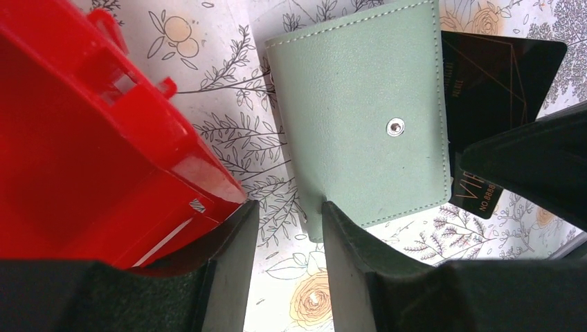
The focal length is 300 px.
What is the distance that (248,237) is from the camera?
0.12 meters

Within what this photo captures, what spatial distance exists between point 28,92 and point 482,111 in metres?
0.18

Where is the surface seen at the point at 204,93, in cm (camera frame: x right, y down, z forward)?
(-3.9, -3.3, 12.9)

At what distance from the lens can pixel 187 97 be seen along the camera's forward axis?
12.6 centimetres

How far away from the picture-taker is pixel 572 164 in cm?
11.3

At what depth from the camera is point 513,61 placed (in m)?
0.12

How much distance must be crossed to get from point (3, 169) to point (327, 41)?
12.9cm

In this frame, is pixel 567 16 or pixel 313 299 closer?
pixel 313 299

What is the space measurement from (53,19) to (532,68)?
15.6 cm

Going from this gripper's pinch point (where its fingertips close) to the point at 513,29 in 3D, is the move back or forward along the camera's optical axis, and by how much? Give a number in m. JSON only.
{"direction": "forward", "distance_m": 0.058}

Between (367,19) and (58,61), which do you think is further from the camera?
(367,19)

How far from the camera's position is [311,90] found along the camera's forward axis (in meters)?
0.13

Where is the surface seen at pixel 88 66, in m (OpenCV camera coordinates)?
(-0.048, -0.024, 0.069)

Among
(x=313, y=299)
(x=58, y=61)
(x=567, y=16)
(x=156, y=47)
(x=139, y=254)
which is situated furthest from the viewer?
(x=567, y=16)

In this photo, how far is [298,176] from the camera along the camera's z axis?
149 millimetres

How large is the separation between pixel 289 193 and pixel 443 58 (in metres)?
0.10

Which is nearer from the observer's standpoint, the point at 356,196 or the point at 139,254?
the point at 139,254

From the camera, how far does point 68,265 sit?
3.4 cm

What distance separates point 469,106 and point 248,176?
0.11 meters

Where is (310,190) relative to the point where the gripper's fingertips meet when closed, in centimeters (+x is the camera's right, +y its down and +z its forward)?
(1.0, -0.8, 0.1)

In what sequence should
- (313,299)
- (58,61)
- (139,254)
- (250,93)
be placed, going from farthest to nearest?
(313,299), (250,93), (139,254), (58,61)

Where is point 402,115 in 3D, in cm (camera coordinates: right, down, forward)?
(5.0, -2.5, 13.8)

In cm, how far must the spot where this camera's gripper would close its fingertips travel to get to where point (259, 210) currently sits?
1.6

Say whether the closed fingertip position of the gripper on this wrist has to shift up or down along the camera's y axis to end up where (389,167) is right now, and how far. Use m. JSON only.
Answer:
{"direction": "up", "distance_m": 0.019}

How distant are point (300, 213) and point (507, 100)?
0.361 feet

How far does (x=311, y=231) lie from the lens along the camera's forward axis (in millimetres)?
161

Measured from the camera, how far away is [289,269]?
171 mm
